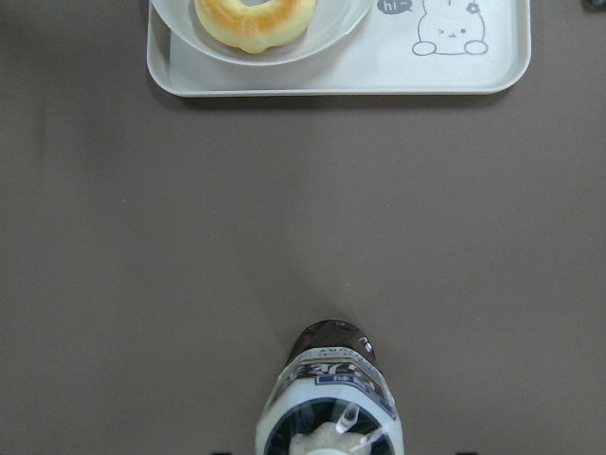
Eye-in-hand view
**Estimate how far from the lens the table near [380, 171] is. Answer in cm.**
35.4 centimeters

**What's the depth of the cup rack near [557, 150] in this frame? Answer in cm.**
cup rack not visible

